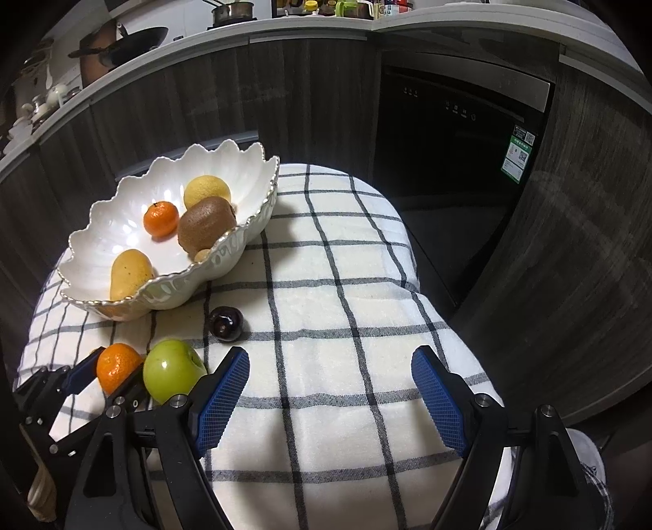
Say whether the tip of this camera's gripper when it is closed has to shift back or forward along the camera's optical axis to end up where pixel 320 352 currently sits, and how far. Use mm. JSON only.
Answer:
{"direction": "forward", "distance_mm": 53}

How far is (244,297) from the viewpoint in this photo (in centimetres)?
21.4

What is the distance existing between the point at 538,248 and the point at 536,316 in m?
0.106

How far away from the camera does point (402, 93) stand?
51.7cm

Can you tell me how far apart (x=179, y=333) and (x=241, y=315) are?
67mm

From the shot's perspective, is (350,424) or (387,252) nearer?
(350,424)

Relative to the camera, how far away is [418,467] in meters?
0.123

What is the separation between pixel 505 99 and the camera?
0.238 metres

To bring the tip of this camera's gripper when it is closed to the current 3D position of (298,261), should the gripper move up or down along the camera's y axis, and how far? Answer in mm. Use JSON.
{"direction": "up", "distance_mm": 56}

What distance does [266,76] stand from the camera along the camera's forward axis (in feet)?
1.829

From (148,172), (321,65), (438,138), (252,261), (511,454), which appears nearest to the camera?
(511,454)

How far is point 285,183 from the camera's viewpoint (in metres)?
0.340

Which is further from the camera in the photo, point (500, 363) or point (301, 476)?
point (500, 363)

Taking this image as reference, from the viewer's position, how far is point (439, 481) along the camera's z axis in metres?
0.115

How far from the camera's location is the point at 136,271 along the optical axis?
18.3 cm

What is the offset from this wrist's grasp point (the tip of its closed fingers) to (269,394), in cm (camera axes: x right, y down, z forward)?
(-4.4, 4.3, 3.1)

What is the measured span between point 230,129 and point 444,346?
2.762 feet

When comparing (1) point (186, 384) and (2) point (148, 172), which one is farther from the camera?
(2) point (148, 172)

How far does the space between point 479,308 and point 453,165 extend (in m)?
0.299

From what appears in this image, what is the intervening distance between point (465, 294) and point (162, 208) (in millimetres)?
569

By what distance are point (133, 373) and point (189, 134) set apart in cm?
81.3

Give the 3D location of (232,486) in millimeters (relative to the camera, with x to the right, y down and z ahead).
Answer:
(-64, 134, 114)

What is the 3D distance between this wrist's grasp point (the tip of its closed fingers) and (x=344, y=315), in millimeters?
74

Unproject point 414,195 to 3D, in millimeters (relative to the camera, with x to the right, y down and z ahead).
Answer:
(231, -235, 637)

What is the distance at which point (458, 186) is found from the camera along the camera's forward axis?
443 millimetres

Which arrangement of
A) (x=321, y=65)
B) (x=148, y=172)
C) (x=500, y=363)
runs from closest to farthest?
(x=148, y=172) < (x=500, y=363) < (x=321, y=65)

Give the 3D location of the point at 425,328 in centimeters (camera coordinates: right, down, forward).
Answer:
(7.8, 3.8, 19.2)
